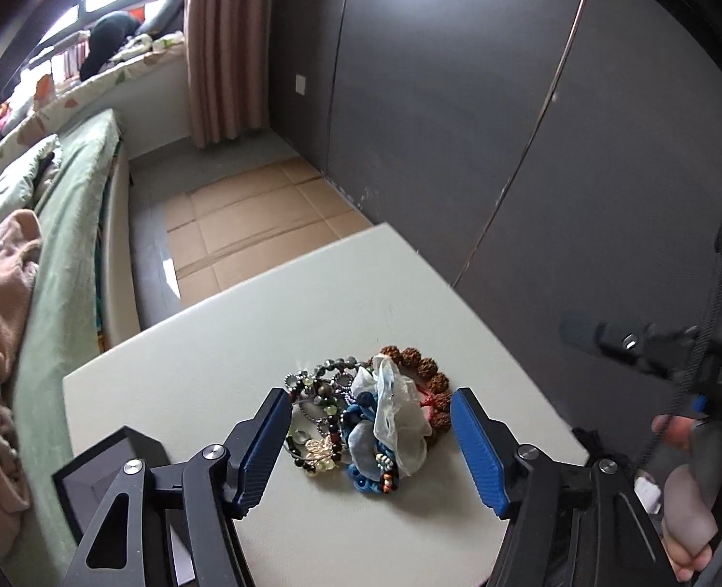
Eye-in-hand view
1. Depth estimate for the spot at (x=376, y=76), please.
about 704 mm
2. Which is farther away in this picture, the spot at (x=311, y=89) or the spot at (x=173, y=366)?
the spot at (x=311, y=89)
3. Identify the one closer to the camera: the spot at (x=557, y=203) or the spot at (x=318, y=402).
the spot at (x=318, y=402)
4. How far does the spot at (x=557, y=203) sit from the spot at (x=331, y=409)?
about 542 mm
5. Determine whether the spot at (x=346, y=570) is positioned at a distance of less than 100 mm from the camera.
nope
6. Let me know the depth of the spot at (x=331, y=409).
about 211 mm
